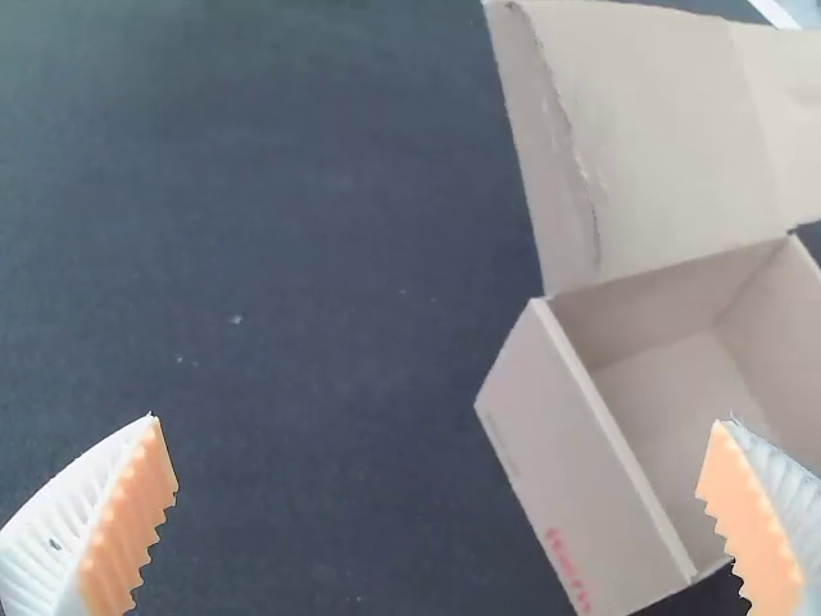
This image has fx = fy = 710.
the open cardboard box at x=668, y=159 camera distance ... 299 millimetres
